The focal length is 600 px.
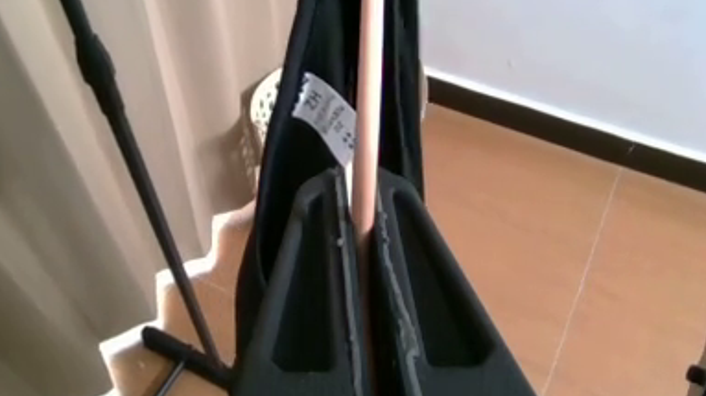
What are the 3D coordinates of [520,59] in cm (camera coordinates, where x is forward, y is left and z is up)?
(153.0, -41.5, 34.4)

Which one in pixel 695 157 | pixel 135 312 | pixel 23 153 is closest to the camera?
pixel 23 153

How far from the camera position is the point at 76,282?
101.2 cm

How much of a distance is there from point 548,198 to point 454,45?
0.460 m

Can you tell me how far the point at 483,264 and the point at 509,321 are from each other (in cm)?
15.0

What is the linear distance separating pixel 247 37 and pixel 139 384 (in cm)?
74.5

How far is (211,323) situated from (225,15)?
647mm

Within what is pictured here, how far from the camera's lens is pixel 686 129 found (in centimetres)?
147.0

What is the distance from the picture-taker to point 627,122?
152.6cm

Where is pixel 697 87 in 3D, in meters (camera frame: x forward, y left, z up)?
(1.386, -0.765, 0.245)

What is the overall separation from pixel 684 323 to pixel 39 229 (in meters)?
1.287

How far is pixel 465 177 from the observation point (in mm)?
1575

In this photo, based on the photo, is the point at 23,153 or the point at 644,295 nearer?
the point at 23,153

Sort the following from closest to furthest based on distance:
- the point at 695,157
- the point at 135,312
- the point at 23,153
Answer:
the point at 23,153
the point at 135,312
the point at 695,157

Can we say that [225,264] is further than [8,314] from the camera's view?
Yes

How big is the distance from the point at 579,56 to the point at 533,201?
361 millimetres

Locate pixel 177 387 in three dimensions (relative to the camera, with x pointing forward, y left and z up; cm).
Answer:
(119.9, 36.2, -39.3)

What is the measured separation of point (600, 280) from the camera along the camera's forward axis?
1381mm

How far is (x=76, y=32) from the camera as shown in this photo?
57.1cm

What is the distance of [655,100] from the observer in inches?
57.11

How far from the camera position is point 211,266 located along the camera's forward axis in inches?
54.30

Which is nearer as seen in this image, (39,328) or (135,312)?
(39,328)

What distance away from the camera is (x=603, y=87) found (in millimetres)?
1486
